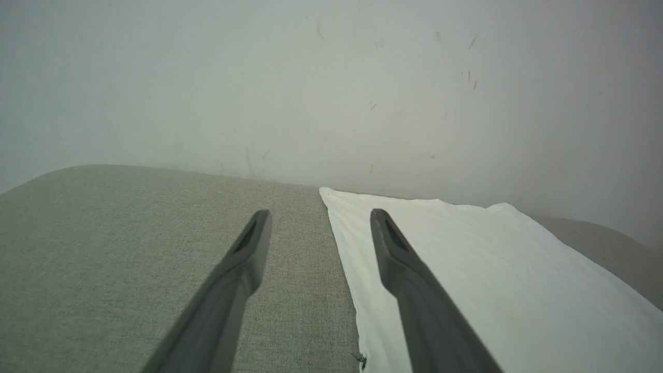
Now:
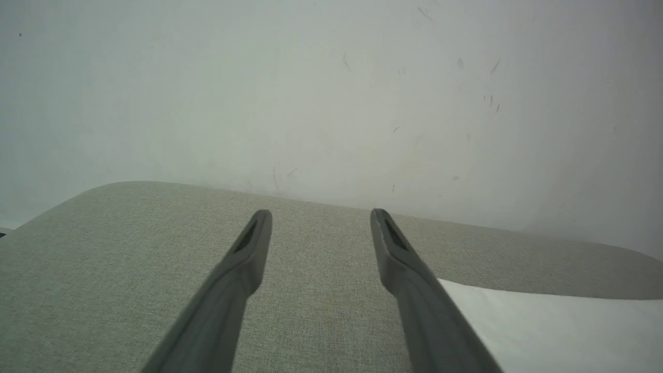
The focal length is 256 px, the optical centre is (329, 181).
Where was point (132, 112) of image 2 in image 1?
[87, 89]
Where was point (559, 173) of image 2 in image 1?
[533, 151]
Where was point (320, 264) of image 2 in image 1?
[294, 245]
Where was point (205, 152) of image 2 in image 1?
[171, 132]
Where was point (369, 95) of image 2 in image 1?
[346, 70]
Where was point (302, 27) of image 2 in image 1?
out of view
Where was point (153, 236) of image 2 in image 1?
[110, 222]
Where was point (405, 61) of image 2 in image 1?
[383, 33]
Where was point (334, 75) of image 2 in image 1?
[309, 48]
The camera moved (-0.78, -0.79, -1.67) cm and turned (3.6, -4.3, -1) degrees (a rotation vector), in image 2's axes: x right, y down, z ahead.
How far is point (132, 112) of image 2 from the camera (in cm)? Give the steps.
Same point in image 1: (87, 89)
Lens distortion: too large to triangulate
Estimated depth ~ 53.0 cm
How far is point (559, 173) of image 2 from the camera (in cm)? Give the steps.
Same point in image 1: (533, 151)
Lens distortion: too large to triangulate
Estimated depth ~ 52.7 cm
